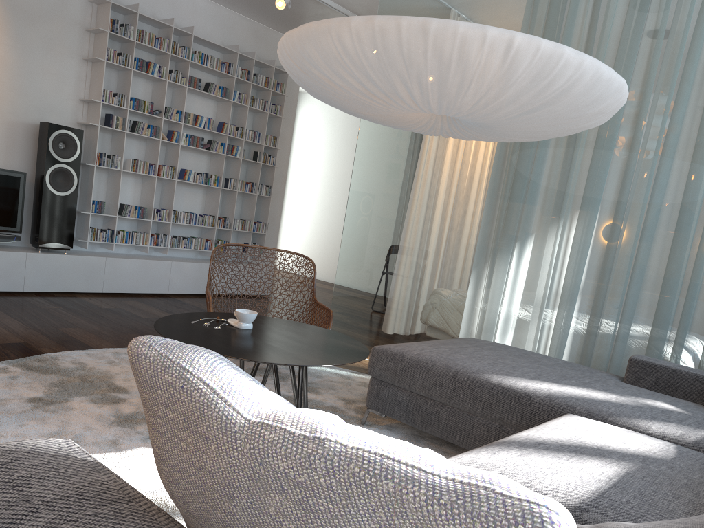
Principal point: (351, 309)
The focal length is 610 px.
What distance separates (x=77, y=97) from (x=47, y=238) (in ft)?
4.03

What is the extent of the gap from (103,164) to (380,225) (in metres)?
2.51

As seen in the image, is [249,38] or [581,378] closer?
[581,378]

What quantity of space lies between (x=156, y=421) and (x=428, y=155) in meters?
3.72

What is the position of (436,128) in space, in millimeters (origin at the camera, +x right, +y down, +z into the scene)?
(392, -841, 2829)

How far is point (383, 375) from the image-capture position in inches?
113

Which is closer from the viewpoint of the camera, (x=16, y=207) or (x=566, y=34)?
(x=566, y=34)

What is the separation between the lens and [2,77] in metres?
4.61

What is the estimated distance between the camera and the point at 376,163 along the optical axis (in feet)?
14.3

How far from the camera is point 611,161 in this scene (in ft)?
10.9

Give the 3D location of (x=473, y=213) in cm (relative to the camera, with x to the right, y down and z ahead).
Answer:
(77, -61, 385)

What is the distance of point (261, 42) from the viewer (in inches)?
248

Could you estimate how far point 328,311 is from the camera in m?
3.56

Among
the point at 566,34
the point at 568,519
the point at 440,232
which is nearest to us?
the point at 568,519

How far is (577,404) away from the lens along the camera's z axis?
2341mm

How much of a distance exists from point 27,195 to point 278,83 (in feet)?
8.99

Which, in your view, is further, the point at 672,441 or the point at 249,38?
the point at 249,38

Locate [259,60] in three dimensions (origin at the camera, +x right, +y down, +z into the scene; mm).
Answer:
(-922, -2481, 6060)

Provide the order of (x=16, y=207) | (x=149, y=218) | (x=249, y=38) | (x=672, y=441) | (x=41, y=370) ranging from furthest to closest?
(x=249, y=38) → (x=149, y=218) → (x=16, y=207) → (x=41, y=370) → (x=672, y=441)

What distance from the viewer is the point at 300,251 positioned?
949cm

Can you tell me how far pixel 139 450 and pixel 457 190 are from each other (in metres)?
2.57

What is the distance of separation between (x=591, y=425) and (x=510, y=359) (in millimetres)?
862

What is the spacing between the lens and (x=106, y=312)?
457 centimetres
